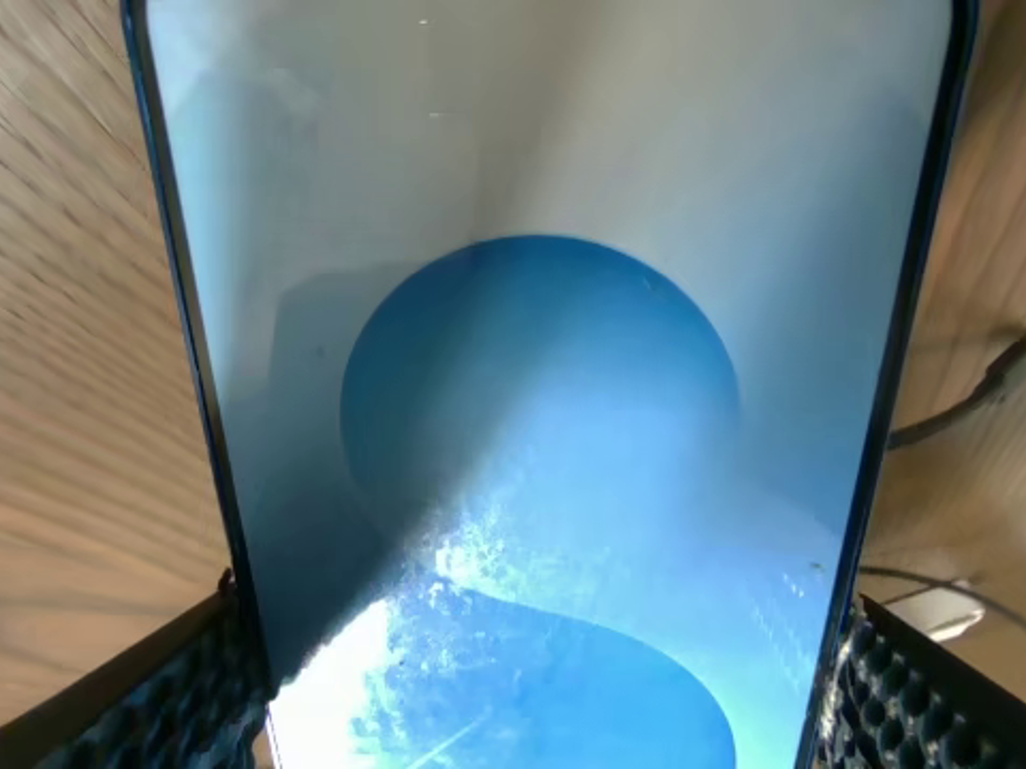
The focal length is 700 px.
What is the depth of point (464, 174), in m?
0.06
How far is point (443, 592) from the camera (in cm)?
8.3
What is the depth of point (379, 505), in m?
0.08
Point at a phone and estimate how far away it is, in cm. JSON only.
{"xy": [548, 216], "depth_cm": 6.5}
